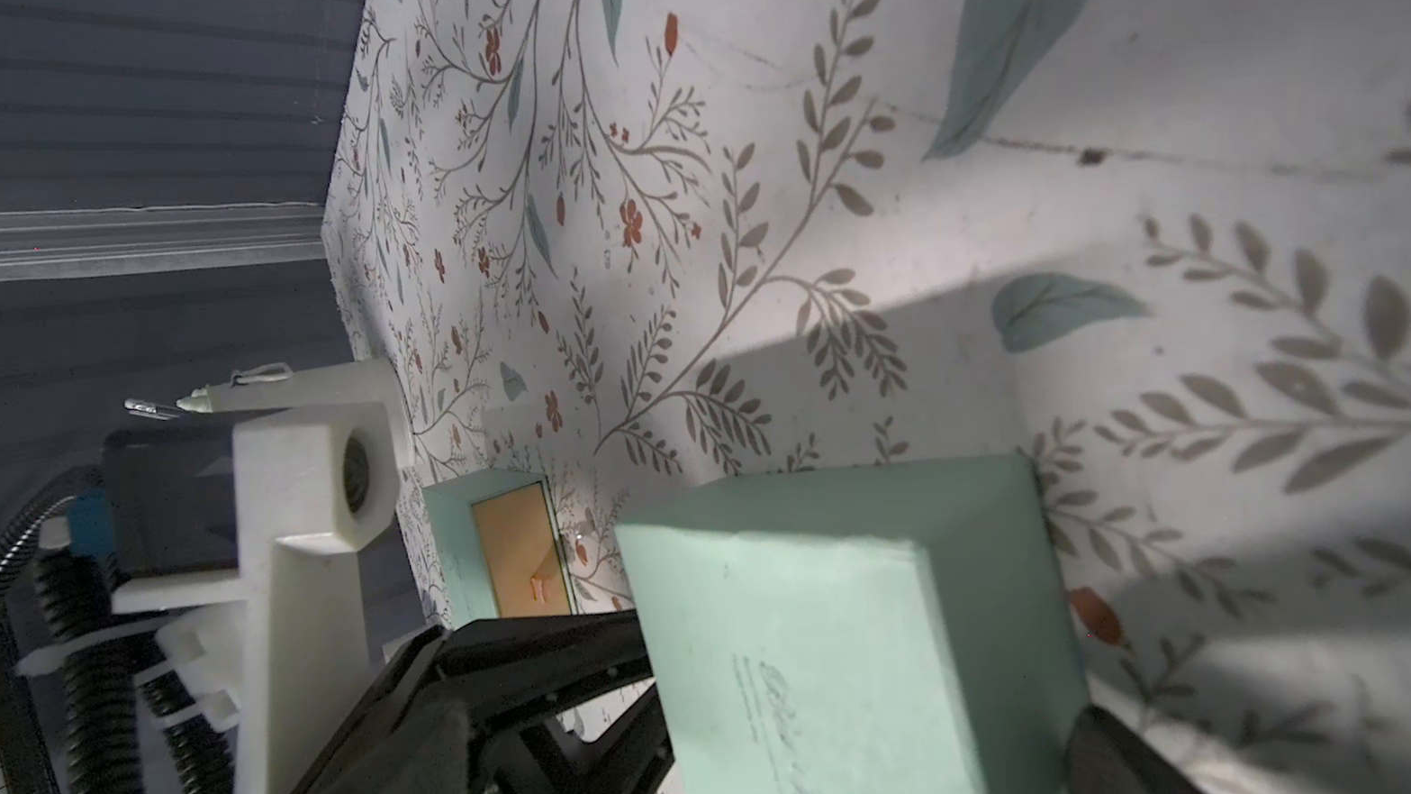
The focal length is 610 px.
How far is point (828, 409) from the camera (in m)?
0.138
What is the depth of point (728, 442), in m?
0.170
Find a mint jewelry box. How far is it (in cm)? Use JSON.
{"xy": [854, 606], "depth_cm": 8.9}
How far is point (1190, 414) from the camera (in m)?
0.085
